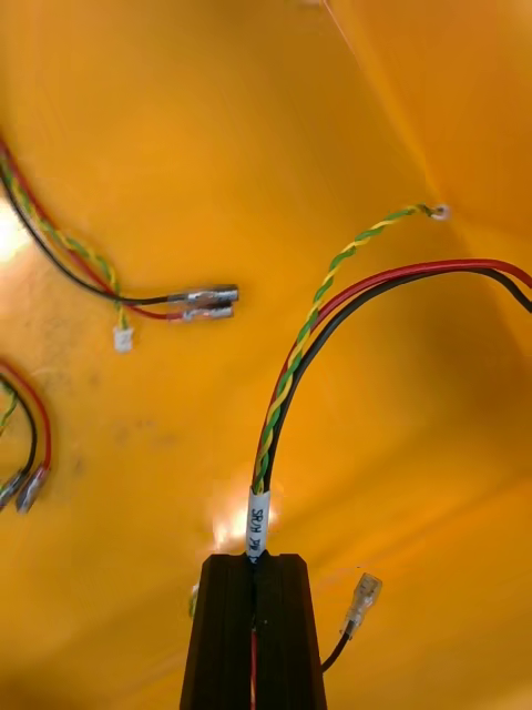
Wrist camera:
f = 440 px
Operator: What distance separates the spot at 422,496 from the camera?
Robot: Around 17.8 centimeters.
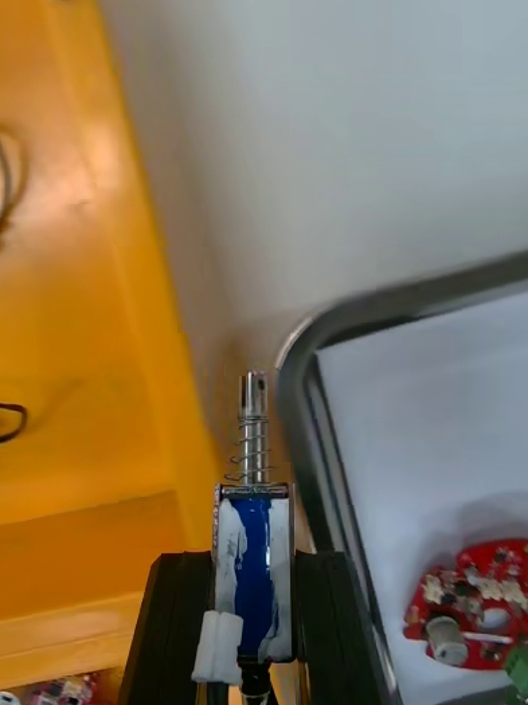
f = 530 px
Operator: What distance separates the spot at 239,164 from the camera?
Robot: Around 22.6 centimeters.
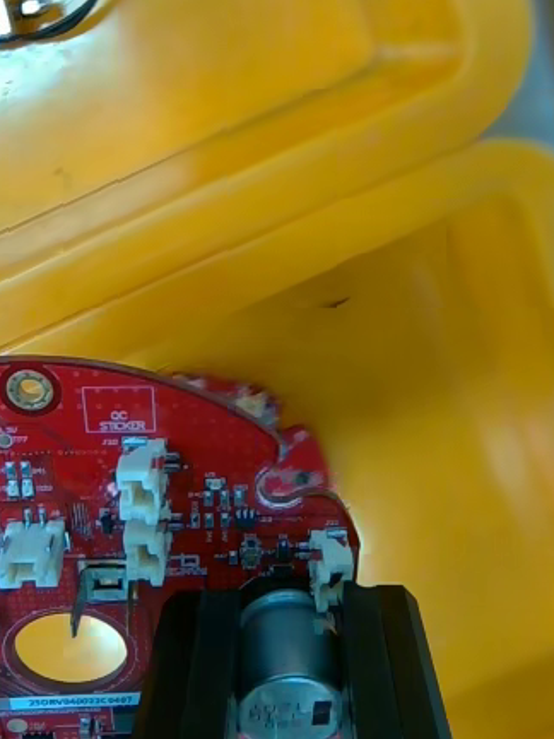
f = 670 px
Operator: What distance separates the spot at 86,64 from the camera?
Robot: Around 19.5 centimeters.
